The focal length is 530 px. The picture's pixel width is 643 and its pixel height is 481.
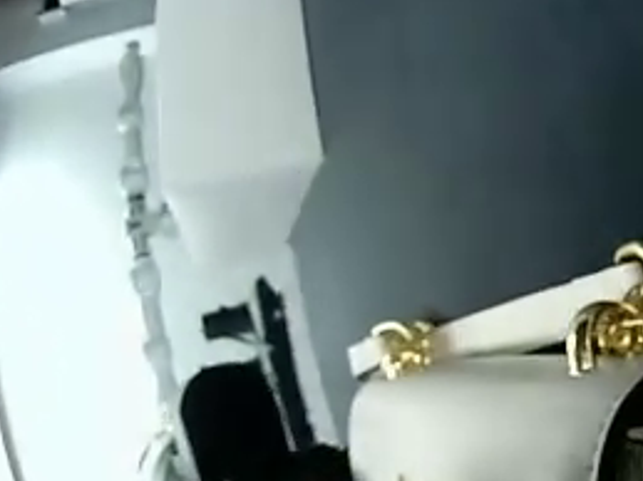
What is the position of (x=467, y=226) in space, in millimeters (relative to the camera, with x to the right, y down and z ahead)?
(60, -6, 213)

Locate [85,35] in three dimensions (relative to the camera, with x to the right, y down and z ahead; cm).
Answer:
(-158.4, -134.4, 297.9)

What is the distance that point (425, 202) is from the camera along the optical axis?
0.836ft

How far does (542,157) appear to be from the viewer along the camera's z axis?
15.6cm

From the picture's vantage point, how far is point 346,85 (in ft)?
1.23

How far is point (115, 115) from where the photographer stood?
293.5 cm

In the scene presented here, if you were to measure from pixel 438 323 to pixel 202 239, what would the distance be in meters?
0.41

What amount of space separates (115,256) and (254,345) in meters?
1.10

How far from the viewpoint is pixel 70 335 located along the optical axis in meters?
2.60

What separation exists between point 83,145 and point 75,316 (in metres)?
0.97

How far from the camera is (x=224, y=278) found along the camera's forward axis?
2.19 meters

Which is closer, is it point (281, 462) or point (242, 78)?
point (281, 462)

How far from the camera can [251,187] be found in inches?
19.57

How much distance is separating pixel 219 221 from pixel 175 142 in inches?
5.64

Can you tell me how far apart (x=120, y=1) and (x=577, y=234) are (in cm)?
359.5

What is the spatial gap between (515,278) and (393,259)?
136 mm

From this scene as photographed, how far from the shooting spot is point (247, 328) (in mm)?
2080

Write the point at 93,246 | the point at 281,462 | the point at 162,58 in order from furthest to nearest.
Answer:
the point at 93,246 → the point at 162,58 → the point at 281,462

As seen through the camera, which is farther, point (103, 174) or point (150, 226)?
point (103, 174)

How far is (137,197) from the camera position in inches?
83.26

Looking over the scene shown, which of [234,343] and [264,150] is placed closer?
[264,150]

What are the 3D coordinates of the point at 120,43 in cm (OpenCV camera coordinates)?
(-135.7, -128.8, 307.3)

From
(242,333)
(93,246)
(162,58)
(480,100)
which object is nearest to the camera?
(480,100)
